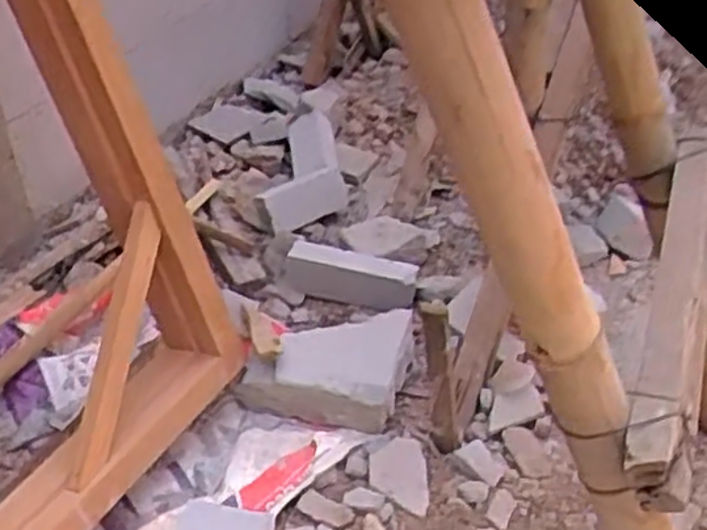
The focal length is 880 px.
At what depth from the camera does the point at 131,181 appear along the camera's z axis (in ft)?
3.610

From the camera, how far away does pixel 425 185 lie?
1704 millimetres

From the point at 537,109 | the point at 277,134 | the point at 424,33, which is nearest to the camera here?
the point at 424,33

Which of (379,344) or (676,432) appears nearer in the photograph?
(676,432)

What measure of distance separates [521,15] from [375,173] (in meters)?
0.615

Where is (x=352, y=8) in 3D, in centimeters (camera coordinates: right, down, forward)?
(-0.3, -60.1, 206.4)

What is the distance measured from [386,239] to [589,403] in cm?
87.4

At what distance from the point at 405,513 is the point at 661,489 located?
513 mm

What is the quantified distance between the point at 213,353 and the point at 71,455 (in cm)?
22.6

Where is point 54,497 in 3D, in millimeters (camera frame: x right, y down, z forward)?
(-357, 278, 1046)

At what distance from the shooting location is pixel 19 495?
1102 mm

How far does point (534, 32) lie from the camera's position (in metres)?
1.209

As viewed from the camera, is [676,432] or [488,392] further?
[488,392]

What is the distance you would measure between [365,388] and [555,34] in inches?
22.10

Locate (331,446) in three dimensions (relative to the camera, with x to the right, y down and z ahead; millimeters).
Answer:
(-30, 247, 1199)

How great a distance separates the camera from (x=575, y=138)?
185.8 cm

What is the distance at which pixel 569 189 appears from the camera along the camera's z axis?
173.6 centimetres

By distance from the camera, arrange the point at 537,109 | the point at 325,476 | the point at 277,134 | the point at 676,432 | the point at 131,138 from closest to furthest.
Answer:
the point at 676,432 < the point at 131,138 < the point at 325,476 < the point at 537,109 < the point at 277,134

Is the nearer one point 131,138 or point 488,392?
point 131,138

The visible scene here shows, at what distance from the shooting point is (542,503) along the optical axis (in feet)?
3.711

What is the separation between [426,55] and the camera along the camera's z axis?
625 mm

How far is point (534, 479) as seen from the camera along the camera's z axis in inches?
45.70

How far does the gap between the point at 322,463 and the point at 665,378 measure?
578 millimetres
